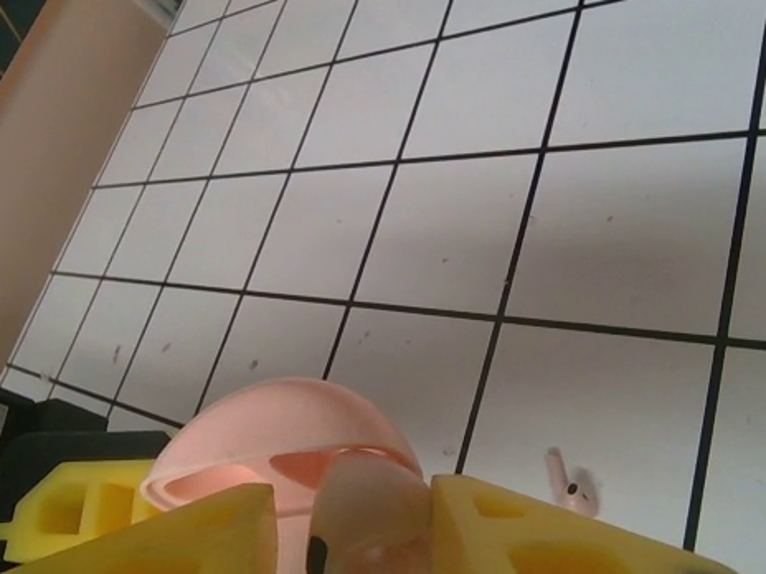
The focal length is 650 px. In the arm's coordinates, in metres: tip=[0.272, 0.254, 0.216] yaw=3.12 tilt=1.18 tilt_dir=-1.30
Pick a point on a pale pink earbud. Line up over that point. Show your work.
Pale pink earbud: at (370, 541)
Where the gripper would land: (350, 516)
Error right in the picture: about 0.004 m
Error up in the picture: about -0.004 m
Picture right, in the arm's axes = (cos(yaw), sin(yaw)) = (cos(3.12), sin(3.12)) = (-1.000, 0.022)
Picture up, in the arm's axes = (-sin(yaw), cos(yaw)) = (-0.022, -1.000)
Move = error right * picture right + error up * picture up = 0.004 * (-1.000, 0.022) + (-0.004) * (-0.022, -1.000) = (-0.004, 0.004) m
Goal = tip + move = (0.272, 0.254) + (-0.004, 0.004) = (0.268, 0.258) m
Distance to move = sqrt((-0.004)^2 + 0.004^2) = 0.006 m
Lined up before the move (within 0.02 m)? 0.006 < 0.02, so yes
